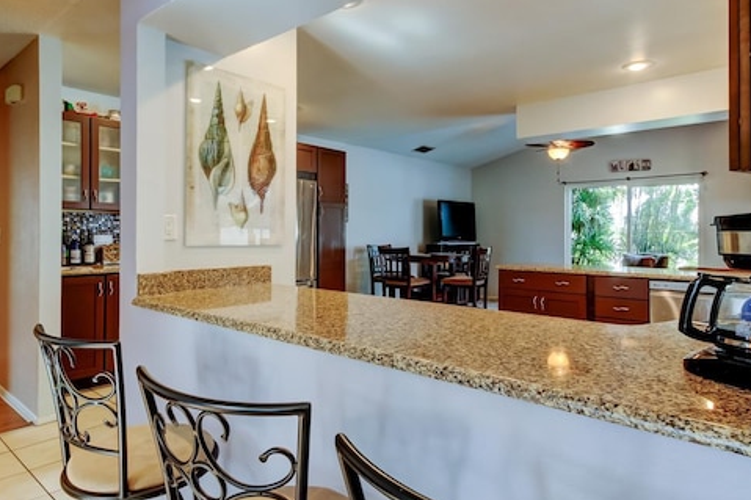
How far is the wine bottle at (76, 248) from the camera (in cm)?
395.5
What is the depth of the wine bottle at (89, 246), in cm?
400.4
